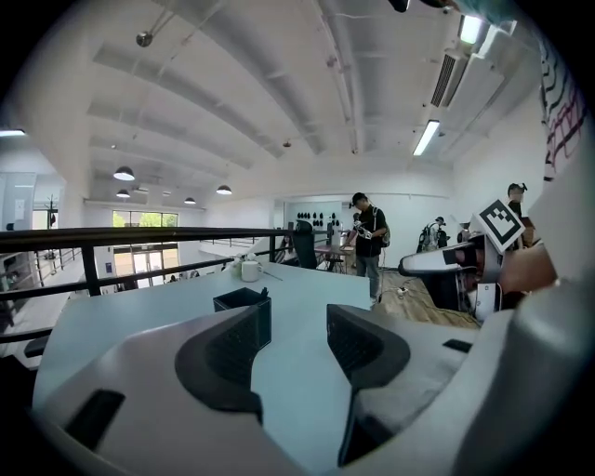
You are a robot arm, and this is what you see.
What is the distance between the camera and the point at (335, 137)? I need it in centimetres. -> I'd say 357.1cm.
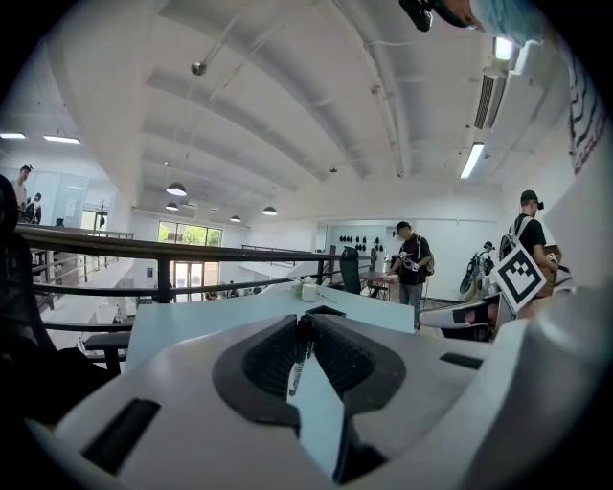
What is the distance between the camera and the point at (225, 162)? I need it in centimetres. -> I'd say 394.4cm.
